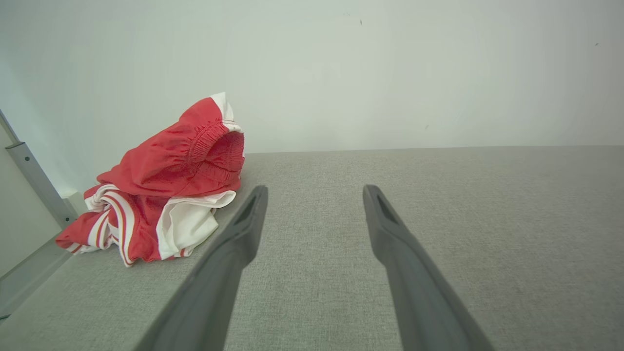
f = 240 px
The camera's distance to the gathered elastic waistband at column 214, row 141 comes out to 25.2 cm.
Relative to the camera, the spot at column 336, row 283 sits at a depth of 21.8 cm.
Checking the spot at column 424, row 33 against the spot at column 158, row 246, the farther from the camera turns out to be the spot at column 424, row 33.
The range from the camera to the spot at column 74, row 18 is 54.2 cm.
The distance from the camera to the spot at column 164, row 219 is 24.6 cm.
